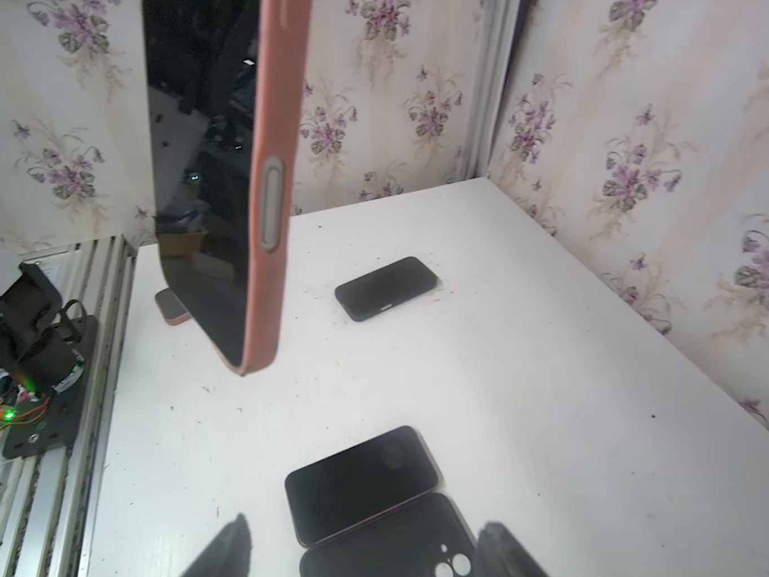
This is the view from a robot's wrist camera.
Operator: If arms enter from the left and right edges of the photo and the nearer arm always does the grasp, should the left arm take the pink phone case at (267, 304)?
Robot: Yes.
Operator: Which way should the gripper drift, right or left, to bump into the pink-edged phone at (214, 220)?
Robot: Left.
